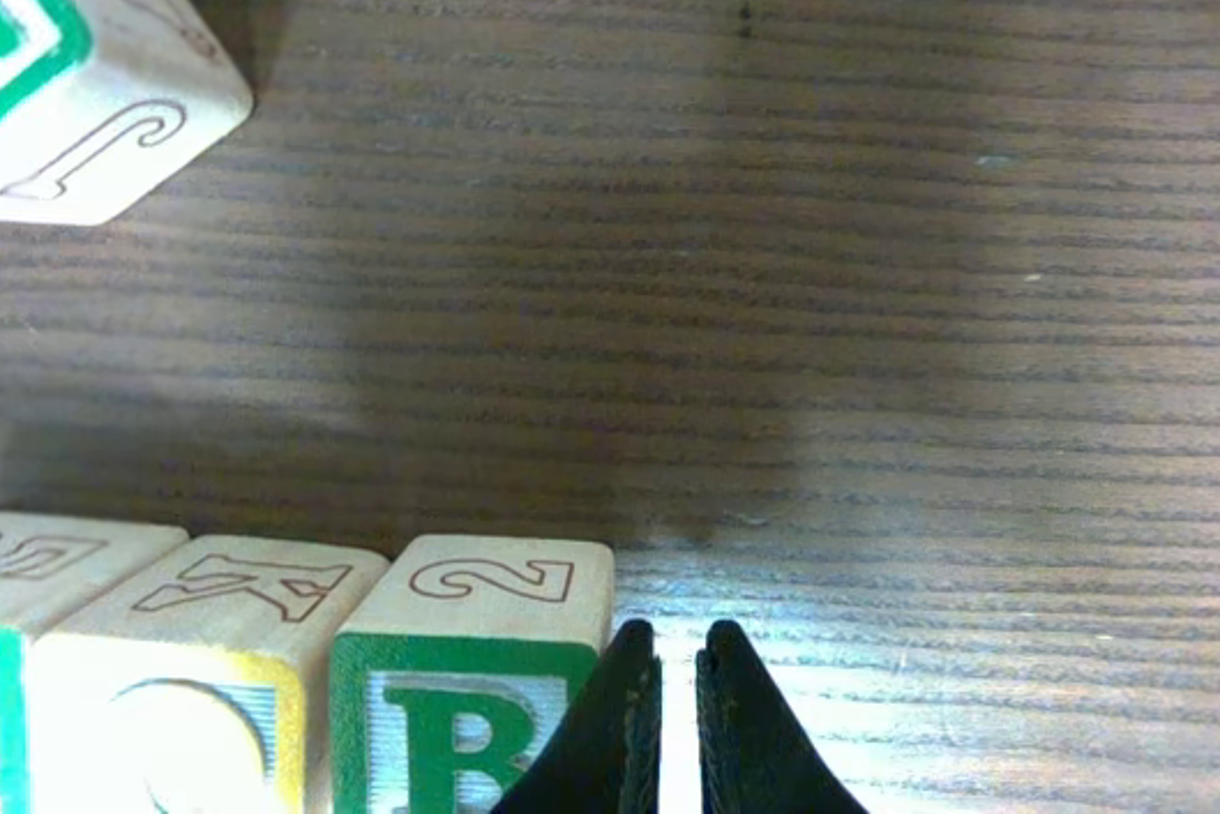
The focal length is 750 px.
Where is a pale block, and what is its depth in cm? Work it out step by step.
Pixel: (183, 667)
Edge pixels: (33, 674), (326, 674)
Apparent span = 326 - 33 = 293 px
Actual span ≈ 3.1 cm
Distance = focal length * actual span / apparent span = 750 * 3.1 / 293 = 7.9 cm
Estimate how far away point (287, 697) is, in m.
0.083
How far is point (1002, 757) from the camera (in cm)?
12.0
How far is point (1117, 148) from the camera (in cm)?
10.3
